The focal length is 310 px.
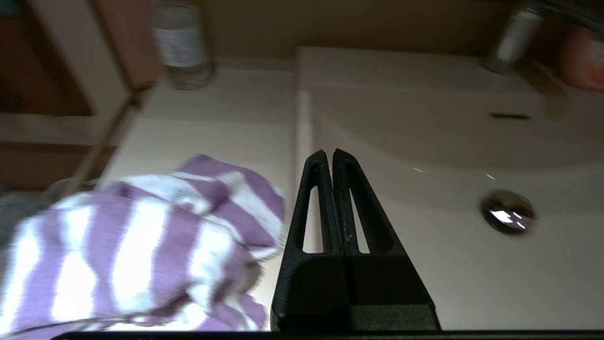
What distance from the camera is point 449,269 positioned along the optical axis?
1.126 ft

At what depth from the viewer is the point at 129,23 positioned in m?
0.471

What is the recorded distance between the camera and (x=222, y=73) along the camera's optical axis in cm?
51.0

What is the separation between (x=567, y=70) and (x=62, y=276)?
62.9cm

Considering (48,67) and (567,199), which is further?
(48,67)

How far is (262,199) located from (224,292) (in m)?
0.110

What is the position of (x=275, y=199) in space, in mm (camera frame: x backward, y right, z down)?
(-319, -28, 25)

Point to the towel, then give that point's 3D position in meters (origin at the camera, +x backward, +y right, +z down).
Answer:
(142, 255), at (-0.208, -0.109, 0.055)

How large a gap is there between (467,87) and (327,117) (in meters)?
0.197

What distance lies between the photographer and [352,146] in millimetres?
442

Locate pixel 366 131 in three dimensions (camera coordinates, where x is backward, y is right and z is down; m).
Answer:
(-0.450, 0.094, -0.064)

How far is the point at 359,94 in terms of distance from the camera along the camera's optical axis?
425 millimetres

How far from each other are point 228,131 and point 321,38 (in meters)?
0.220

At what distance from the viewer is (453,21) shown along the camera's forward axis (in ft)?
1.530

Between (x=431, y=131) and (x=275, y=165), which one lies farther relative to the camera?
(x=431, y=131)

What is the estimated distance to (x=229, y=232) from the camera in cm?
22.3

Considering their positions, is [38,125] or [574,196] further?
[38,125]

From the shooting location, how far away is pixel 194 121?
420 mm
